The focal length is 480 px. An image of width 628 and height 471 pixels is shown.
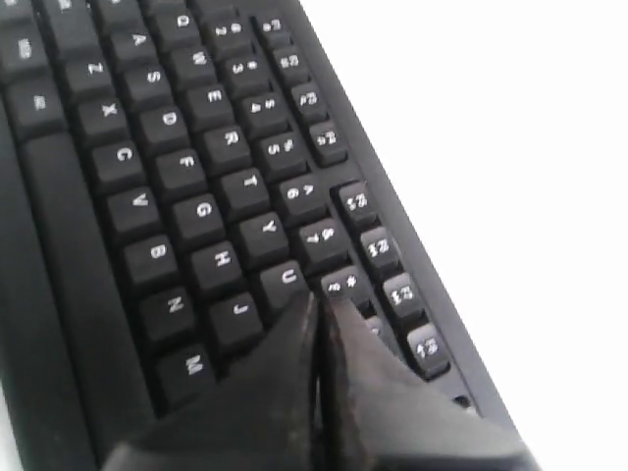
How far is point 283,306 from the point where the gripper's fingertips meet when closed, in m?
0.046

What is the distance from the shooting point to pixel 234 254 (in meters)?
0.168

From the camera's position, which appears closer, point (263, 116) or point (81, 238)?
point (81, 238)

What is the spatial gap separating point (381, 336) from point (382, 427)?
11.0cm

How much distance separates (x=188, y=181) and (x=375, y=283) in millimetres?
77

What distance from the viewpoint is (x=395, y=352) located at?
0.556ft

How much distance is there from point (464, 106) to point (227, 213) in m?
0.143

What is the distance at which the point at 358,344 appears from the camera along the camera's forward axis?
0.088 metres

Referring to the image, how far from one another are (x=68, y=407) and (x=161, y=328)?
0.111 feet

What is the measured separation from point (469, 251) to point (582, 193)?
7.5 centimetres

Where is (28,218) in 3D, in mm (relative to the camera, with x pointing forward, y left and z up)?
(162, 95, -1)

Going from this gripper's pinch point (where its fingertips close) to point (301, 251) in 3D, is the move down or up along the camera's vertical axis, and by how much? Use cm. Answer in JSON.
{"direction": "up", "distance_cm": 2.1}

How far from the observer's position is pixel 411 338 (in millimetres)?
169

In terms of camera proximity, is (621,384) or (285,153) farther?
(621,384)

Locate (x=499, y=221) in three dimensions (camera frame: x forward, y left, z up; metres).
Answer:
(0.227, -0.087, -0.003)

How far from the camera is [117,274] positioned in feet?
0.525

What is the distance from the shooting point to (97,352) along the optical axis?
149 millimetres

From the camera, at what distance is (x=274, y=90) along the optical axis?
20.1 centimetres

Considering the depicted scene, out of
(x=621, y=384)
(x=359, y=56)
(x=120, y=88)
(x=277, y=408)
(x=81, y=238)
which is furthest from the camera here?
(x=359, y=56)

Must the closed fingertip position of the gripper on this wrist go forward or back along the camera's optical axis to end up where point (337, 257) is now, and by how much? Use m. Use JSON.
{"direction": "forward", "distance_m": 0.056}

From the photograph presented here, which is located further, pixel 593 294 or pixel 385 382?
pixel 593 294

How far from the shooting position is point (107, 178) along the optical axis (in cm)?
16.9

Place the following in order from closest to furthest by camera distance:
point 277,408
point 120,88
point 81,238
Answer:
point 277,408, point 81,238, point 120,88

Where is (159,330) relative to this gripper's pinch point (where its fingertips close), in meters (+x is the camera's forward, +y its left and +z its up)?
(0.034, 0.050, -0.003)

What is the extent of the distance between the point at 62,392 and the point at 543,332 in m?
0.186

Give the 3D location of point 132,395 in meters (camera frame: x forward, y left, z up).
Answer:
(0.146, 0.054, -0.054)

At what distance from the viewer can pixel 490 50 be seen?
26.9 cm
